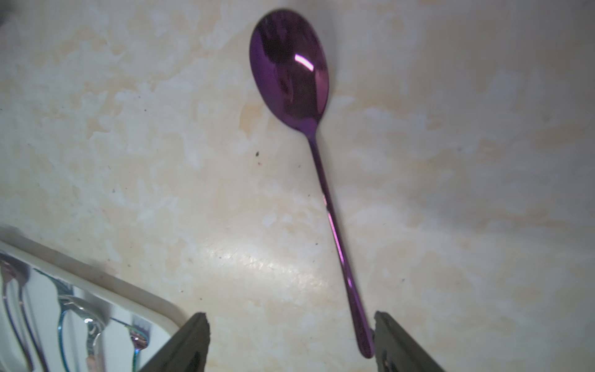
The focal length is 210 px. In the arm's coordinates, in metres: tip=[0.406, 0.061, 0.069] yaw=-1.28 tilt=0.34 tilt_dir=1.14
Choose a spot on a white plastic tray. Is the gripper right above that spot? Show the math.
White plastic tray: at (114, 344)
Where the gripper would land: (322, 249)
Error right in the image ≈ -0.235 m
Error up in the image ≈ -0.148 m
Image right, in the arm's axes = (cos(yaw), sin(yaw)) = (cos(-1.28), sin(-1.28)) = (0.287, -0.958)
Image up, in the arm's axes = (-sin(yaw), cos(yaw)) = (0.958, 0.287)
Move = error right * image right + error up * image up = -0.235 * (0.287, -0.958) + (-0.148) * (0.958, 0.287) = (-0.209, 0.183) m
Goal = tip + move = (0.406, 0.061) + (-0.209, 0.183) = (0.197, 0.244) m
Length of the move = sqrt((-0.209)^2 + 0.183^2) = 0.278 m
Lined up (within 0.02 m)? 0.278 >= 0.02, so no
